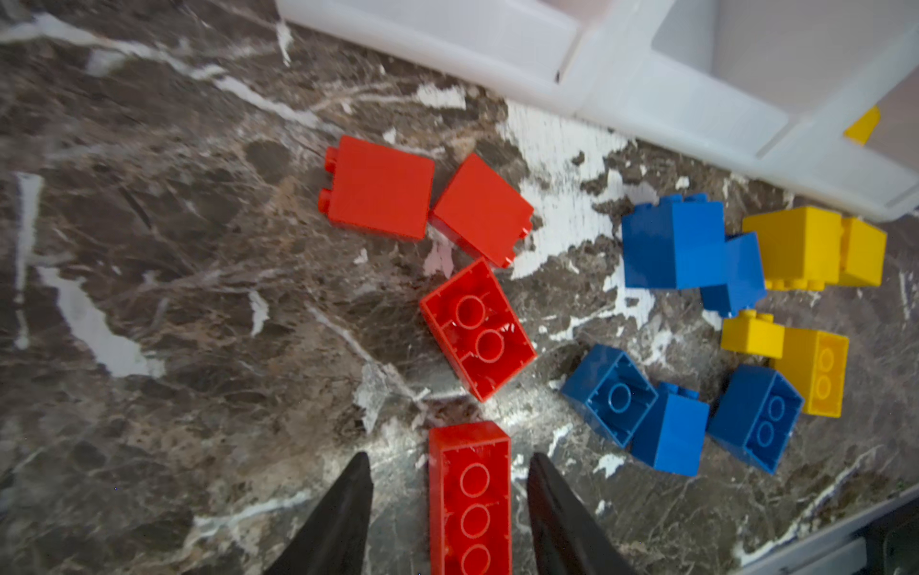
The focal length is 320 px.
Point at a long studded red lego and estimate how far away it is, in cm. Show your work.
Location: (467, 312)
Endpoints: (449, 279), (508, 381)
Apparent size = sqrt((508 - 449)**2 + (381 - 279)**2) = 118 px
True size ~ 4.7 cm
Depth = focal length * true size / apparent size = 320 * 4.7 / 118 = 12.7 cm
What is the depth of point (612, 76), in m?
0.13
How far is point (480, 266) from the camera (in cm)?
13.4
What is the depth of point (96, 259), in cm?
11.6
